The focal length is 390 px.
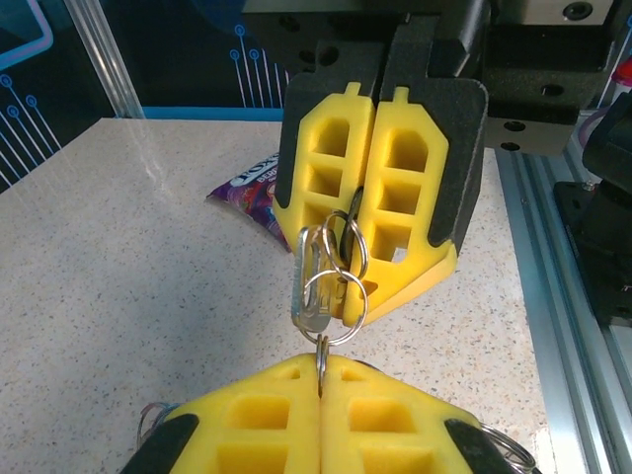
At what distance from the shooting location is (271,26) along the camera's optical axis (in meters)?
0.12

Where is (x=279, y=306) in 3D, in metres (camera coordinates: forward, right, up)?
(0.370, -0.035, -0.067)

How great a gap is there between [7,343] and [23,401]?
77mm

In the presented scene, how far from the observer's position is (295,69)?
13.4cm

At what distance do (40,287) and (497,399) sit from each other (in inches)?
18.16

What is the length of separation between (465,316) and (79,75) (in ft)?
2.44

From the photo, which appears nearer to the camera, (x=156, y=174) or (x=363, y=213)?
(x=363, y=213)

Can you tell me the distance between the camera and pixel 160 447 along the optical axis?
57 millimetres

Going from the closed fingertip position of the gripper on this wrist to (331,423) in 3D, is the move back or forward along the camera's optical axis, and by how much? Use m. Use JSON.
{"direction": "back", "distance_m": 0.030}

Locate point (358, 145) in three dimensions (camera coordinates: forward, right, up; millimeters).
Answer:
(101, 11, 24)

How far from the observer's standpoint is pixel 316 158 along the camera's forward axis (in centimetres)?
10.7

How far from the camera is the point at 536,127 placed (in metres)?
0.12

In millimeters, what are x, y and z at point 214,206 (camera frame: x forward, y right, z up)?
(496, -130, 38)

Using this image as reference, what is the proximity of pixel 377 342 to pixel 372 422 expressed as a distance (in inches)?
10.57

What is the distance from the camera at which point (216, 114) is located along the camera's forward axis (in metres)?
0.73

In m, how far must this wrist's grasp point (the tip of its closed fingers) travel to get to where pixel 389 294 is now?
0.03

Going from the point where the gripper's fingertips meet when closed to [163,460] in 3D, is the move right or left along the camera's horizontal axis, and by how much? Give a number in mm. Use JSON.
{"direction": "left", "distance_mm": 23}

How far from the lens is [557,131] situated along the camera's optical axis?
121mm

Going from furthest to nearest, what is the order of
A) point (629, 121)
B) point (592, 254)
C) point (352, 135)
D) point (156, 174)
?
point (156, 174), point (592, 254), point (629, 121), point (352, 135)

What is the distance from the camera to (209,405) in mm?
68

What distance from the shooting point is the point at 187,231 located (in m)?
0.47

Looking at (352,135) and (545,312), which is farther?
(545,312)

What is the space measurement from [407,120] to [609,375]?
31.7 cm

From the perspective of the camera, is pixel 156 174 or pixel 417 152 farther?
pixel 156 174

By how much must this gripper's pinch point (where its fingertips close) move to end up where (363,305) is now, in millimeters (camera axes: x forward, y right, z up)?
(12, 12, 15)

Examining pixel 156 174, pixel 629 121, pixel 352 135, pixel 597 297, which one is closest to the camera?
pixel 352 135

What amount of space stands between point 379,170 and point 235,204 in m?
0.39
